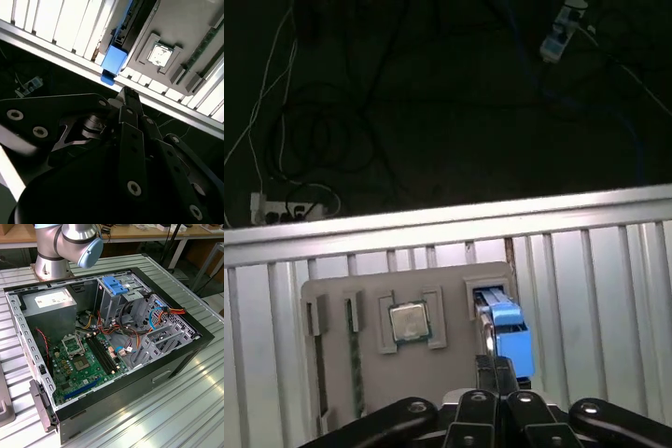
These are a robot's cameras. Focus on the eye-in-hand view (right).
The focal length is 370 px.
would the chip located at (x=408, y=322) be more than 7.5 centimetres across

no

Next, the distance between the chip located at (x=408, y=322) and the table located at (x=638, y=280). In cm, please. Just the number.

23.8

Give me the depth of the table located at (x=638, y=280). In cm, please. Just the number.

38.2

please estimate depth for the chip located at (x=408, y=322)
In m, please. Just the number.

0.350

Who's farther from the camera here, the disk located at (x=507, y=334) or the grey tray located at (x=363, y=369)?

grey tray

